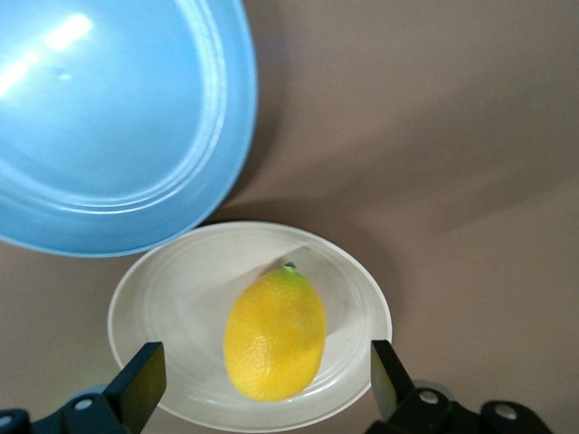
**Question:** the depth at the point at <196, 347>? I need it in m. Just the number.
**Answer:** 0.276

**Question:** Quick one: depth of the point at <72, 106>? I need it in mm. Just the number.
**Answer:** 191

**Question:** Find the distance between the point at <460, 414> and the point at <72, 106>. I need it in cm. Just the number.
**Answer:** 22.7

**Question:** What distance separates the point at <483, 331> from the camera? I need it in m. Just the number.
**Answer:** 0.268

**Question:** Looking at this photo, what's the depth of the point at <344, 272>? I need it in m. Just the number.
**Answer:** 0.234

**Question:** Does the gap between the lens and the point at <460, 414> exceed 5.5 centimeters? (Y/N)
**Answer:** Y.

